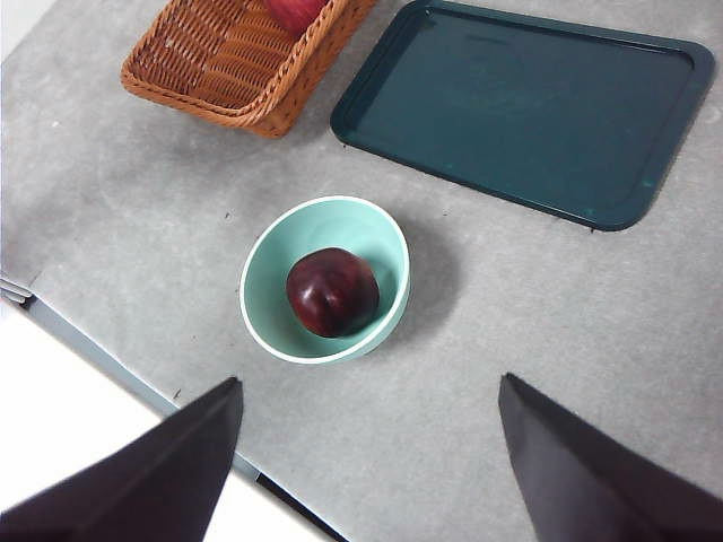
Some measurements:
Question: Which direction and how far sideways to align the fingertips with the plum located at column 330, row 291, in m?
Answer: 0.026 m to the left

Question: Which direction and how far sideways to align the fingertips with the tray located at column 531, row 102, in m?
Answer: 0.126 m to the right

Question: Would the plum located at column 330, row 291 remain out ahead of the end effector after it moves 0.09 m forward? Return a boolean.
Answer: True

Question: camera view, up or down, to get the fingers pointed at the tray located at column 531, row 102
Answer: Up

Question: Distance the end effector must still advance to come level with the tray located at column 531, row 102, in m?
Answer: 0.315 m

